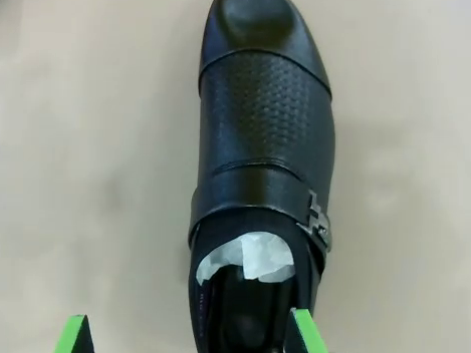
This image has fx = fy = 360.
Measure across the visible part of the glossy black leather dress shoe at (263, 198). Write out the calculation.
True size ≈ 7.5 cm
Opposite edges: (193, 194), (328, 203)
Size in the image = √((328 − 193)² + (203 − 194)²) = 135 px
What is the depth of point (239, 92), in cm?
19.2
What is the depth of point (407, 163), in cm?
22.2
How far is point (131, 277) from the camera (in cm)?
29.4
